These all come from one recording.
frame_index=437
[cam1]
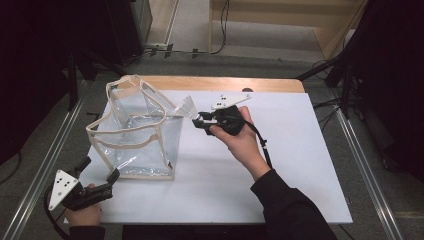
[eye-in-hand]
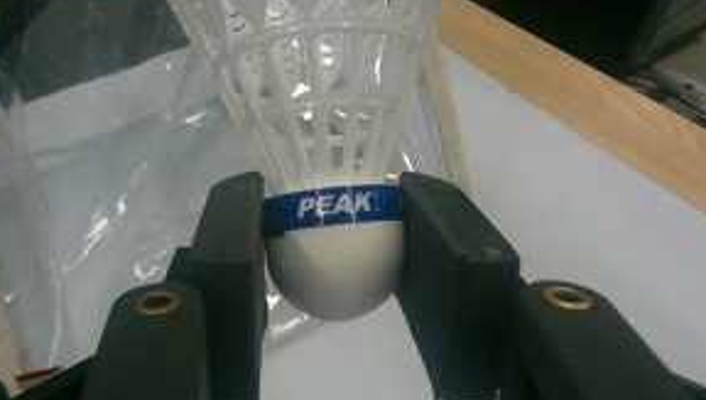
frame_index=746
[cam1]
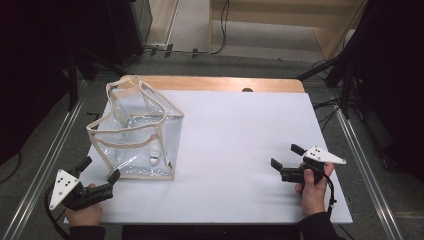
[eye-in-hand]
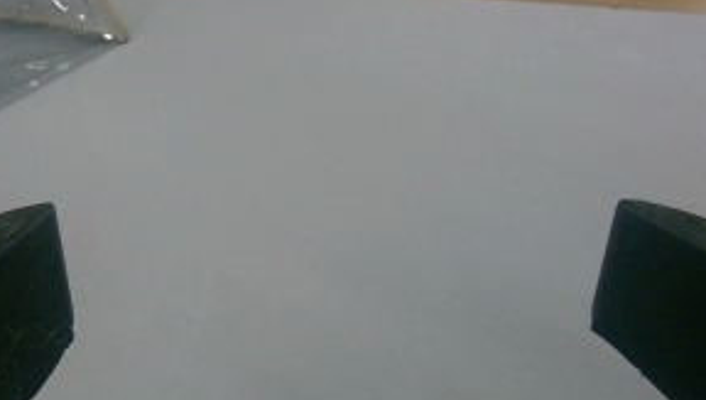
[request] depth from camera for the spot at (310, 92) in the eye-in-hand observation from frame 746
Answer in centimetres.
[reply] ~30.6 cm
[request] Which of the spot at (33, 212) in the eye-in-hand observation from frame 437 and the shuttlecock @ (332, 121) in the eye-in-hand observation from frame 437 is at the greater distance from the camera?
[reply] the spot at (33, 212) in the eye-in-hand observation from frame 437
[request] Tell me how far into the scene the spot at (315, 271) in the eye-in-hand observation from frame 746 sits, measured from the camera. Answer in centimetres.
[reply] ~20.0 cm
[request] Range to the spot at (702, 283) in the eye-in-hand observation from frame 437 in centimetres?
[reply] ~30.0 cm
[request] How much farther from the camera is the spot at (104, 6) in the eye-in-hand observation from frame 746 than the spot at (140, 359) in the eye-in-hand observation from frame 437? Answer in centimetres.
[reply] 32.5 cm
